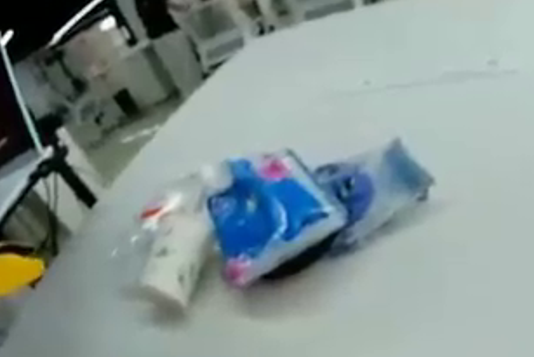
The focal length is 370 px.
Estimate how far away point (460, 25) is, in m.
0.61
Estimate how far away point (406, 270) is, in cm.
27.8
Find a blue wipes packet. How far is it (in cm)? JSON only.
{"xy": [268, 209], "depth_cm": 31.4}
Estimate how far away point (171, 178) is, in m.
0.58
